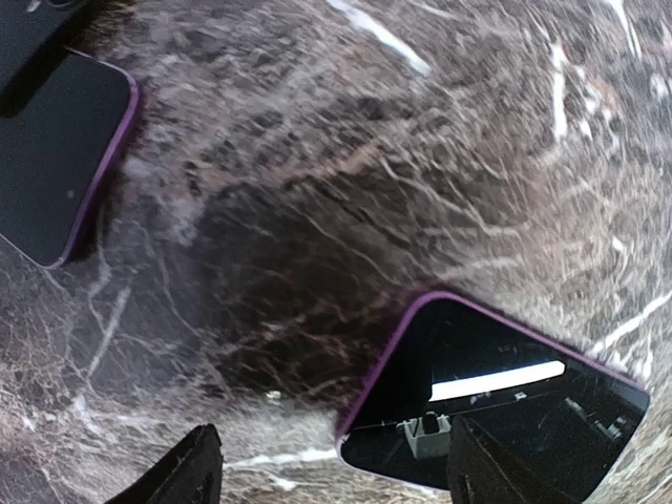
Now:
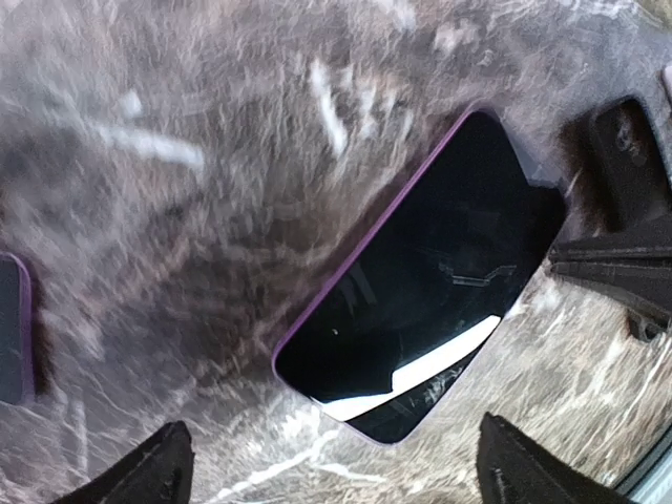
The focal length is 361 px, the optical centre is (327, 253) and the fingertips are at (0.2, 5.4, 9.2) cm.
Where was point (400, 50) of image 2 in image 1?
[624, 76]
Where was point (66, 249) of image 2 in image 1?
[204, 95]
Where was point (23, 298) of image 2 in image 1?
[117, 132]
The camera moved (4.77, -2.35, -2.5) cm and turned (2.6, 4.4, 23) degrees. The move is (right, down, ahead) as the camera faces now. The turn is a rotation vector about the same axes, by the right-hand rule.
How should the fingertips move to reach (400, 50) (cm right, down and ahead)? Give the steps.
Same point in image 1: (624, 76)
Lens distortion: too large to triangulate
Depth: about 14.1 cm
Right of the camera: about 3.3 cm
Down from the camera: about -9.0 cm
Offset = (right, down, depth) - fingertips = (3.3, -9.0, 14.1) - (0.2, 5.4, 9.2) = (3.1, -14.4, 4.9) cm
Is that point where the fingertips would close? no
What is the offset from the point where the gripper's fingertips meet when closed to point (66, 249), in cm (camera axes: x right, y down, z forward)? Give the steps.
Same point in image 1: (204, 95)
Lens distortion: too large to triangulate
Depth: about 12.4 cm
Right of the camera: about -10.9 cm
Down from the camera: about -0.2 cm
Offset = (right, down, depth) - fingertips = (-10.9, -0.2, 12.4) - (0.2, 5.4, 9.2) = (-11.1, -5.6, 3.2) cm
Is that point where the fingertips would close? no
